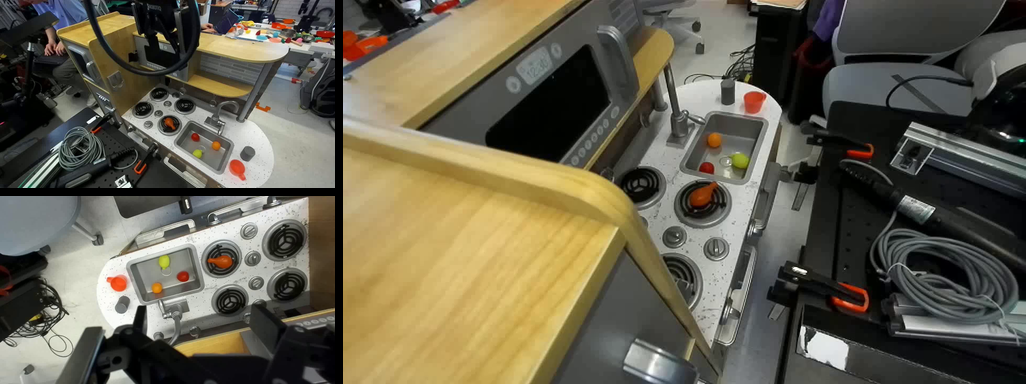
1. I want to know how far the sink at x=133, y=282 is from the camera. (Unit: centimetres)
69cm
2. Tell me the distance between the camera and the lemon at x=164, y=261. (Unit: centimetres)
70cm
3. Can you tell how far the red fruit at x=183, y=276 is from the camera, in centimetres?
73cm
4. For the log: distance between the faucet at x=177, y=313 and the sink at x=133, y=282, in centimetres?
19cm
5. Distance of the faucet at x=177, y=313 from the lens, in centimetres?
66cm
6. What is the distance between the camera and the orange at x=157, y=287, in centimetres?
74cm
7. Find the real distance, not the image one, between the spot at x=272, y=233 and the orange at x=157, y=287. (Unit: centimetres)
43cm
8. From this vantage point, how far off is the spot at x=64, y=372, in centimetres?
8cm
